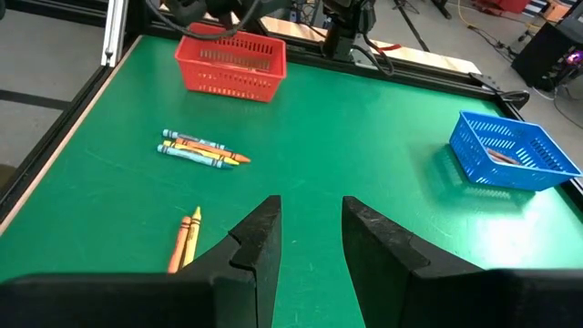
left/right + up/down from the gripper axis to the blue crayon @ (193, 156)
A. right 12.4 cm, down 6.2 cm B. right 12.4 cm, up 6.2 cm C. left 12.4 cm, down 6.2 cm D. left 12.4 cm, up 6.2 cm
C
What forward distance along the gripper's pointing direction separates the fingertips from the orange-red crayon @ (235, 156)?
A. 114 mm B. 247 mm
B
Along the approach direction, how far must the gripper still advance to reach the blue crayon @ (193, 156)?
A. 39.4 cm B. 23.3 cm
B
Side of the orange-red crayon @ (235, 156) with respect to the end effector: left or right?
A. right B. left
B
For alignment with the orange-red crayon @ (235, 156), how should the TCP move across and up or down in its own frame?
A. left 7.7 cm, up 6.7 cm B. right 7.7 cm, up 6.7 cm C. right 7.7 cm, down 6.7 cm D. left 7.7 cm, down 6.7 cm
D
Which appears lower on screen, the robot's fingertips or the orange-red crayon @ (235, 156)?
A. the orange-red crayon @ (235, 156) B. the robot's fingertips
B
